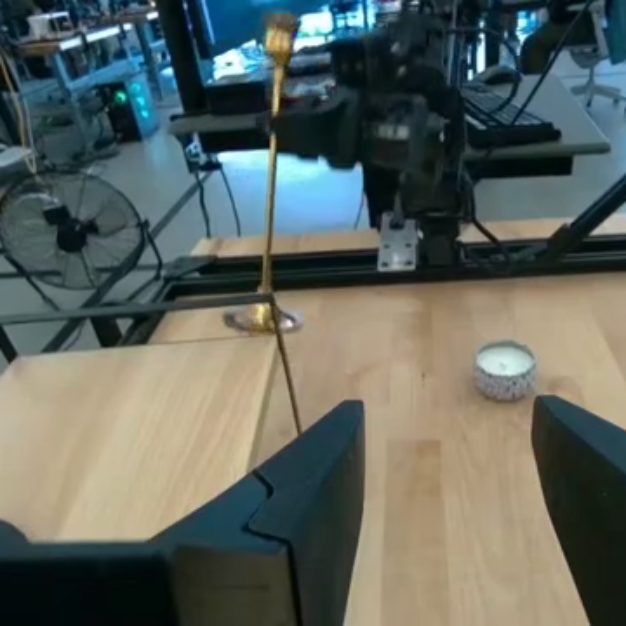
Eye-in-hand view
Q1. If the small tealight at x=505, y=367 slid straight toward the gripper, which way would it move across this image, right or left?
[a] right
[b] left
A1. [b]

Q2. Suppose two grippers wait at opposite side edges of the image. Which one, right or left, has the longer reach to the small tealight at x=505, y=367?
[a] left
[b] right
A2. [a]

